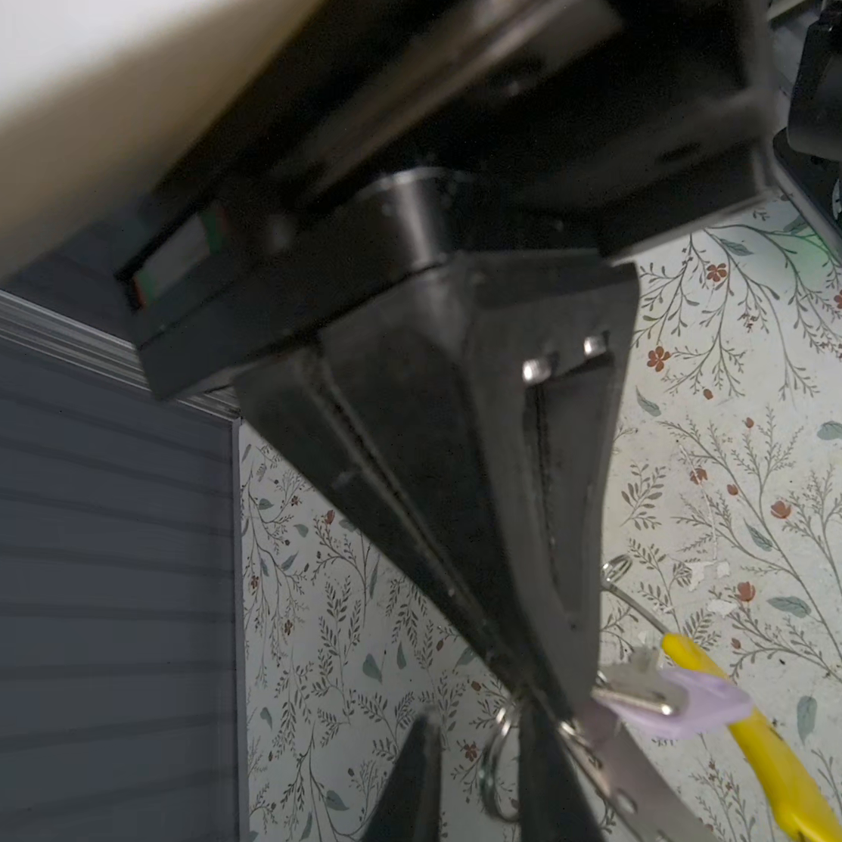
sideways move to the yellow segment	67 millimetres to the right.
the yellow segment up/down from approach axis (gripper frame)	22 millimetres down.
